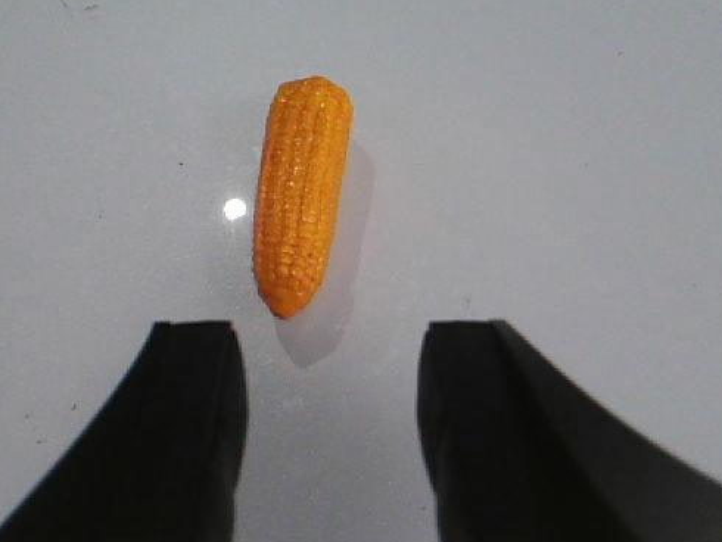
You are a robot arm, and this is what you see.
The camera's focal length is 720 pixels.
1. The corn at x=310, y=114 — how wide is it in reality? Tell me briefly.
Something like 4.2 centimeters.
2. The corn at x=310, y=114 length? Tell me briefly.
13.4 centimeters or so.
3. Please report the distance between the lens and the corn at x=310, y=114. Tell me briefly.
Close to 38.6 centimeters.
